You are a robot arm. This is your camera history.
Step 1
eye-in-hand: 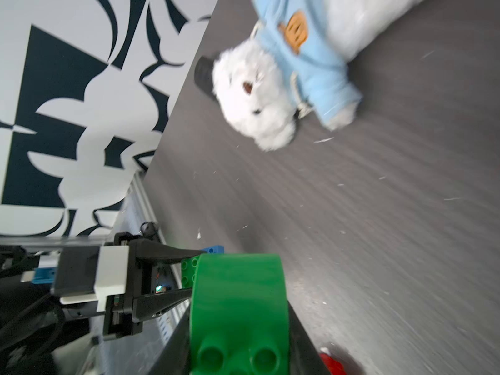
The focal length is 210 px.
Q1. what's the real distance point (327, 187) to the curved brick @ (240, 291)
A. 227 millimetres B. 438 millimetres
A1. A

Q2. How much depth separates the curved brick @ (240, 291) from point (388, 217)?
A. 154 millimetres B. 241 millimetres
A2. A

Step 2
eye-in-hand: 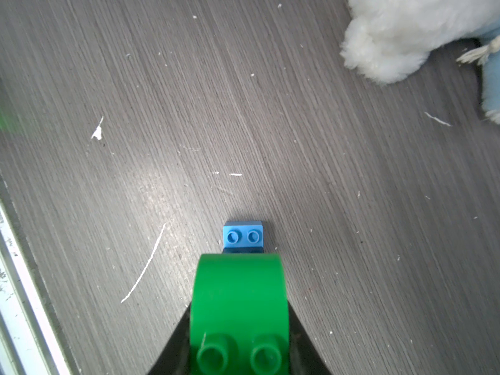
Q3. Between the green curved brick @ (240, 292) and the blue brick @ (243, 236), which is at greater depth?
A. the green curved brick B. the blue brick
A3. B

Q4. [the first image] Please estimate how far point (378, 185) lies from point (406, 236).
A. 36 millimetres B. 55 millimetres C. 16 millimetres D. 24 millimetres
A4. B

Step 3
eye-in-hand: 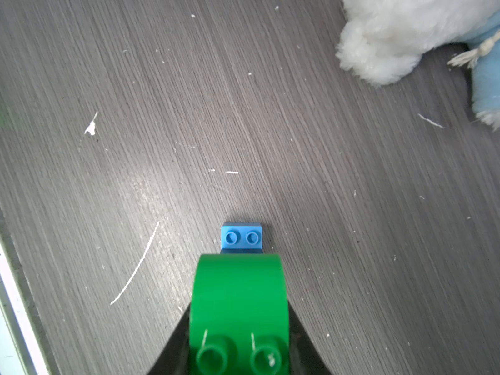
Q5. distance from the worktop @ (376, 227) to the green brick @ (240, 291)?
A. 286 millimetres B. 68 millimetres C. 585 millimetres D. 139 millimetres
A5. D

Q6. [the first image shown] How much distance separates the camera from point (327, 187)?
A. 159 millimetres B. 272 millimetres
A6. B

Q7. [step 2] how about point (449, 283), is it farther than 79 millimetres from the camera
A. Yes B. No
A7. A

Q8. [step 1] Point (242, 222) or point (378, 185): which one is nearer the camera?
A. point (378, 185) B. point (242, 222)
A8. A

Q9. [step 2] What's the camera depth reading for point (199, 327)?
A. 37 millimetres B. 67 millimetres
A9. B

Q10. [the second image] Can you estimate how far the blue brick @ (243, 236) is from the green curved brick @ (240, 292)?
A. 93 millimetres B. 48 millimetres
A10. A

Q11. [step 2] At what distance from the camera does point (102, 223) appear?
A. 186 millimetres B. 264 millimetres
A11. A

